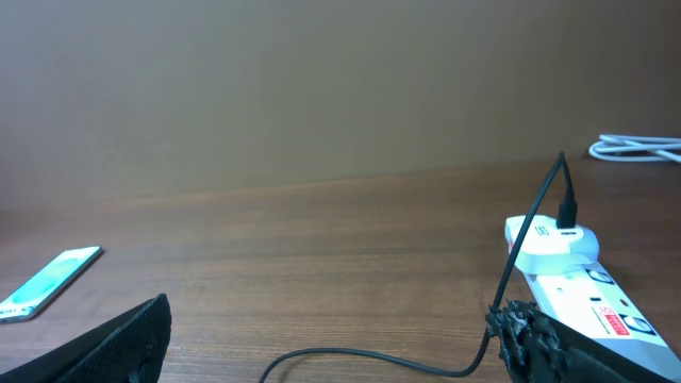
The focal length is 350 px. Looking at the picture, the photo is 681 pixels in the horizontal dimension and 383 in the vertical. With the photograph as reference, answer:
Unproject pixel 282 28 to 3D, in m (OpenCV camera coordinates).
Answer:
(-0.086, -0.254, 0.537)

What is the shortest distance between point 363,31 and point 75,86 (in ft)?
1.74

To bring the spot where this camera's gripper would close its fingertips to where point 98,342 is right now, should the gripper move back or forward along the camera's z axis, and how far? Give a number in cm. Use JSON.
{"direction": "back", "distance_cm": 2.7}

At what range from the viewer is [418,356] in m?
0.29

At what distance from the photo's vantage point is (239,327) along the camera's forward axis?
34.9 centimetres

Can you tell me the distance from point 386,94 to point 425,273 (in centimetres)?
31.2

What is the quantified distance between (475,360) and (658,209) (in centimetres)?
33.1

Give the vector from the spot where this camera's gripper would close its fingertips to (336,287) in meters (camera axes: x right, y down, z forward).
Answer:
(0.000, 0.072, 0.285)

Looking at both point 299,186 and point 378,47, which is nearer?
point 378,47

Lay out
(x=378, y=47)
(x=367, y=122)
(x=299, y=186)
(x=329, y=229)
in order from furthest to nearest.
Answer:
1. (x=299, y=186)
2. (x=367, y=122)
3. (x=378, y=47)
4. (x=329, y=229)

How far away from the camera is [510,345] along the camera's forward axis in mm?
91

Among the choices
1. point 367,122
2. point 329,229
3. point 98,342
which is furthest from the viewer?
point 367,122

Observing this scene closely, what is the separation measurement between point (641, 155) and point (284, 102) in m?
0.57

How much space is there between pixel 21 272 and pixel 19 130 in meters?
0.34

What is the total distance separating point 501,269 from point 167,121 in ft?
1.96

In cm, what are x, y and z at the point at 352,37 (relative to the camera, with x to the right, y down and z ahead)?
(2.4, -23.6, 53.2)

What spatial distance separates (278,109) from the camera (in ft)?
1.96

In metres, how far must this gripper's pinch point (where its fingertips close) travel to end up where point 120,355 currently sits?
0.05

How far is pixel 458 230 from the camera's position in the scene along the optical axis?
0.44 m

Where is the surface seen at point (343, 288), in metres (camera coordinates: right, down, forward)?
(0.006, 0.107, 0.377)

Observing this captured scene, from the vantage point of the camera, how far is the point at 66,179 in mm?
724

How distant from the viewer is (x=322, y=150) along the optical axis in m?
0.62

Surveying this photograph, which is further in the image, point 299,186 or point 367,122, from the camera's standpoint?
point 299,186

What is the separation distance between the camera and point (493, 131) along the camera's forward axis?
0.57 m

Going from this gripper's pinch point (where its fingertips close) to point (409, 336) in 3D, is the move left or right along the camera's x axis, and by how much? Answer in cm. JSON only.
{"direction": "right", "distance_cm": 6.5}

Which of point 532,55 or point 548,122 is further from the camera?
point 548,122

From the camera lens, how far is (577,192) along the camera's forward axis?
47.4cm
